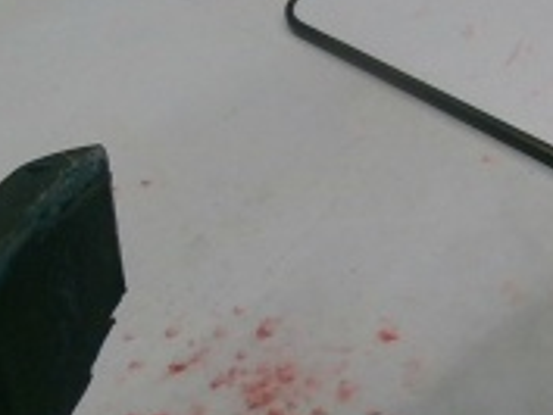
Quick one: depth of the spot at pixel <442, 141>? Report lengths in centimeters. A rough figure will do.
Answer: 21 cm
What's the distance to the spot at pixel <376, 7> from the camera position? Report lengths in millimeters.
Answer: 258 mm
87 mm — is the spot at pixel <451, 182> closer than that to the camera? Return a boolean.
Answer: false
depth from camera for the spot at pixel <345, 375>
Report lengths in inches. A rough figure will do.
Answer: 7 in
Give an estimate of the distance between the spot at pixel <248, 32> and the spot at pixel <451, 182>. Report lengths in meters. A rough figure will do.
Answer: 0.12 m
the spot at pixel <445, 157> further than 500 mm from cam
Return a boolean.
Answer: false
